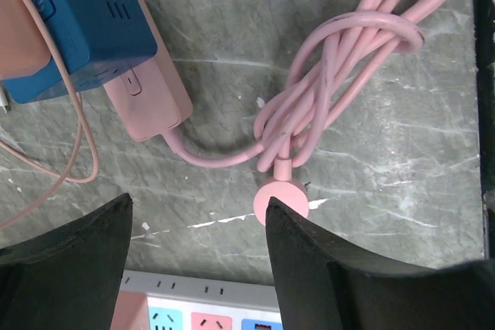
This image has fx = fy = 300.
To be in line with the white power strip, the fingertips should slide 2.7 centimetres to the right.
The axial distance from the jaws to the plug at (146, 93) is 7.6 centimetres.
From the end effector fingertips to the blue cube socket at (100, 30) it is 9.2 centimetres.
To reach the plug at (146, 93), the hand has to go left.
